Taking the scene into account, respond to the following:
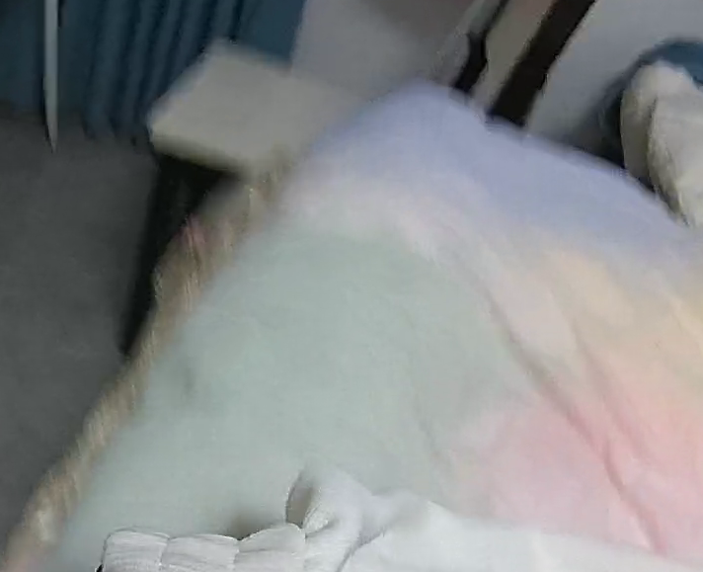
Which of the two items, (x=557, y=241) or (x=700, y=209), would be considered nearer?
(x=557, y=241)

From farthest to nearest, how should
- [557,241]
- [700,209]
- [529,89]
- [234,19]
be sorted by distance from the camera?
1. [234,19]
2. [700,209]
3. [529,89]
4. [557,241]

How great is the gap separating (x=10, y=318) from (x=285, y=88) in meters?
0.620

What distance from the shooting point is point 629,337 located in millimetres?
414

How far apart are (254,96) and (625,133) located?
67.2 cm

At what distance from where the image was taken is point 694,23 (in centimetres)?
147.2

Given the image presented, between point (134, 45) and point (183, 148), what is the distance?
0.818 m

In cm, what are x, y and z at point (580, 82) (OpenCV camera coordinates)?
(53.4, -47.3, 160.2)

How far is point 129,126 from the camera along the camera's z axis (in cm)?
173.2

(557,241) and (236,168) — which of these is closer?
(557,241)

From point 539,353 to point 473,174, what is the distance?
0.610ft

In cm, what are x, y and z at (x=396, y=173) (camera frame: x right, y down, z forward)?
(3.0, -7.3, 47.6)

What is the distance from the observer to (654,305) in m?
0.461

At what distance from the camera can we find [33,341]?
116.6 cm

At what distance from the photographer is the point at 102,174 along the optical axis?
1625 millimetres

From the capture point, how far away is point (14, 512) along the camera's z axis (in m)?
0.909

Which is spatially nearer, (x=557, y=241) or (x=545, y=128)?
(x=557, y=241)

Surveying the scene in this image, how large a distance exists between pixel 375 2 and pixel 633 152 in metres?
0.686

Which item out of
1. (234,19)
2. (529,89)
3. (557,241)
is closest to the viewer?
(557,241)

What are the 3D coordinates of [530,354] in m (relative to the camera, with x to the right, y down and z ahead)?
(0.091, 0.032, 0.365)

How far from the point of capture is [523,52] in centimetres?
86.9

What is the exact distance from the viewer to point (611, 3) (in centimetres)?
150.5

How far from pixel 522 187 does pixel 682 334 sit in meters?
0.159
